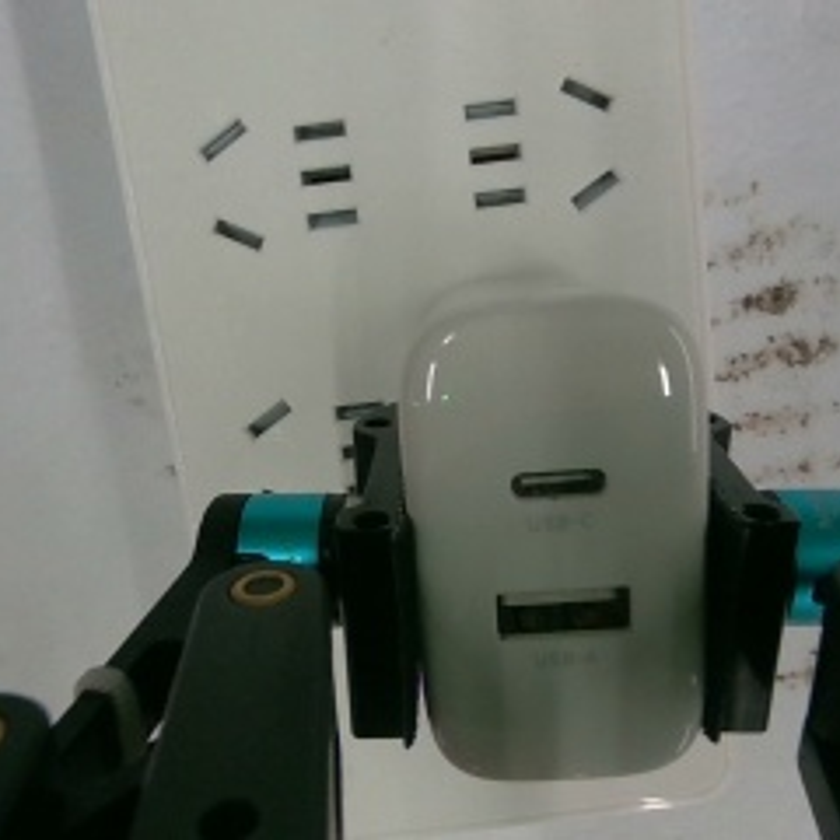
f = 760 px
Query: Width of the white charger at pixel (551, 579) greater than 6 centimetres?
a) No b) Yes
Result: a) No
